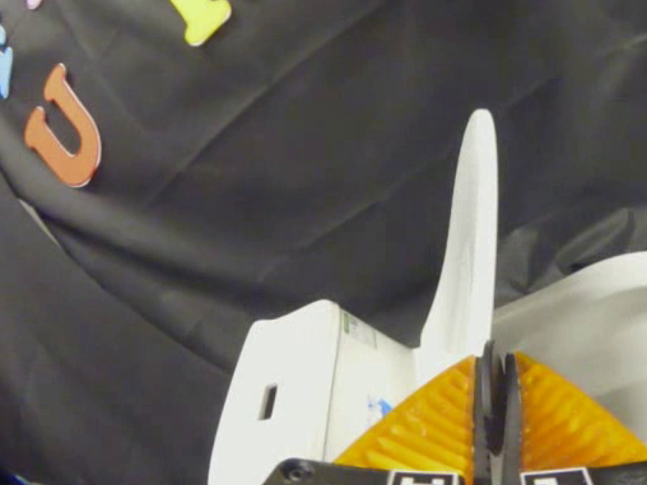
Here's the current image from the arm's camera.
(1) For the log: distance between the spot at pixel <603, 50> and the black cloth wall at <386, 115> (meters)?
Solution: 0.544
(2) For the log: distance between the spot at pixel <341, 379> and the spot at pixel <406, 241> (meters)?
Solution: 0.673
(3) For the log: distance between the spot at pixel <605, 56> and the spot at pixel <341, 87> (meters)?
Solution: 0.623
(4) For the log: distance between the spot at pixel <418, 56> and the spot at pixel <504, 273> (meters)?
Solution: 0.813
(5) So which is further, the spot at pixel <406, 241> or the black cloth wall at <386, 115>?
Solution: spot at pixel <406, 241>
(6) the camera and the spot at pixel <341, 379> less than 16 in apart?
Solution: No.
